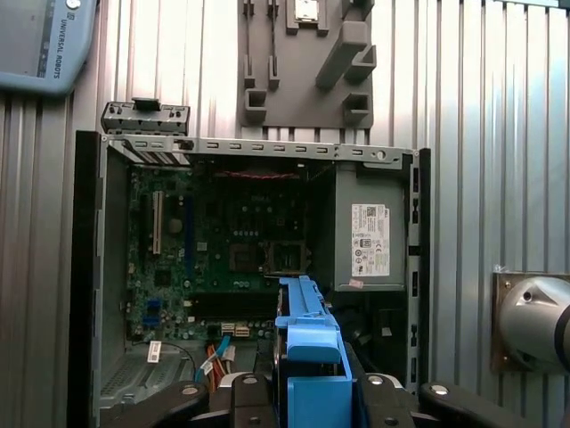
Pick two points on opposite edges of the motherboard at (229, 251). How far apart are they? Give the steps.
Real size: about 24.8 cm
Edges: (128, 251), (308, 251)
Apparent size = 308 - 128 = 180 px
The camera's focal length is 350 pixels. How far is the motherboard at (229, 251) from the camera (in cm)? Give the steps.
Depth = focal length * real size / apparent size = 350 * 24.8 / 180 = 48.2 cm
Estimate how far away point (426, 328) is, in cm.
37.5
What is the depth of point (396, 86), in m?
0.56
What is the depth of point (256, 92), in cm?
48.7
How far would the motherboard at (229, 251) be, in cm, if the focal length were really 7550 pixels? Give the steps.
Depth = focal length * real size / apparent size = 7550 * 24.8 / 180 = 1040.2 cm
